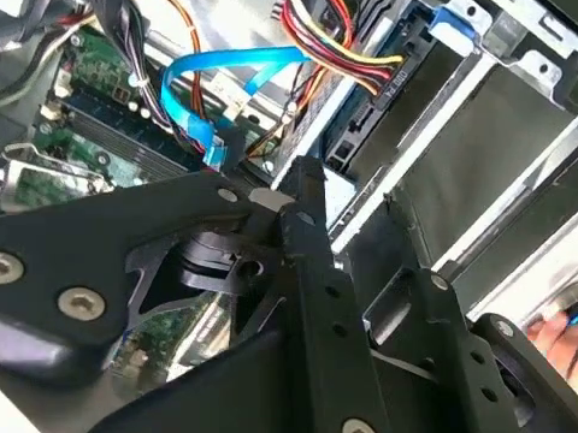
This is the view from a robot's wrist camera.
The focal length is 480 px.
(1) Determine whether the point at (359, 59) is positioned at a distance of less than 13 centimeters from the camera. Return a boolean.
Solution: false
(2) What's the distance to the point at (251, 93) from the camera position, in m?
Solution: 0.293 meters
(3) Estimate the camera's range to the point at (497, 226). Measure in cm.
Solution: 19.5 centimeters
